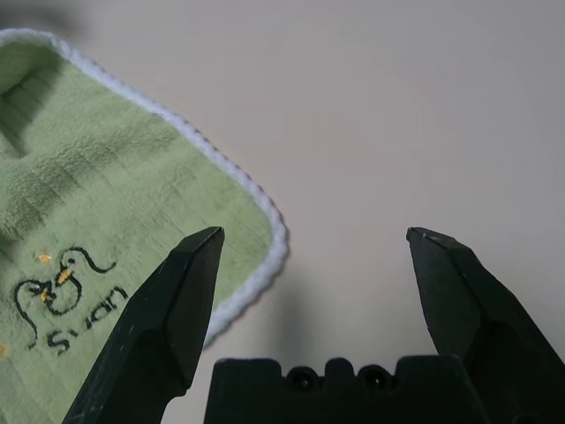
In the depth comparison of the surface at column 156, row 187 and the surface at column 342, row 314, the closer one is the surface at column 342, row 314.
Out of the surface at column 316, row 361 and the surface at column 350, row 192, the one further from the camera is the surface at column 350, row 192.
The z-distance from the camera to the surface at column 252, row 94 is 21.9 centimetres.
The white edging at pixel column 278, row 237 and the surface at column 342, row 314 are 4.9 centimetres apart.
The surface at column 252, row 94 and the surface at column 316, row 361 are 15.8 centimetres apart.
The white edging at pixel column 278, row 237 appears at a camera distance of 17.9 centimetres.
